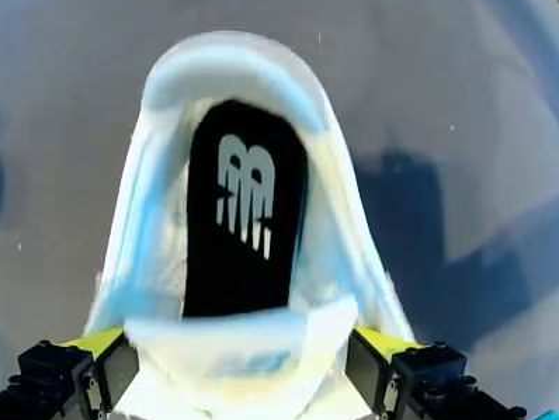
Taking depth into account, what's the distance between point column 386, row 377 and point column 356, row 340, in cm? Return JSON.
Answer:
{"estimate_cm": 1.8}
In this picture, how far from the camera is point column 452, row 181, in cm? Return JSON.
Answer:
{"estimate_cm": 19.7}
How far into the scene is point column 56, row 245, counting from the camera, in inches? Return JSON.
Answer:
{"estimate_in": 6.9}
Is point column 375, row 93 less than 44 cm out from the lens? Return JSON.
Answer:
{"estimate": true}
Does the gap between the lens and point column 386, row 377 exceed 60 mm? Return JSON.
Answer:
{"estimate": true}
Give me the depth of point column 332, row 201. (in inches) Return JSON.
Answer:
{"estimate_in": 4.0}
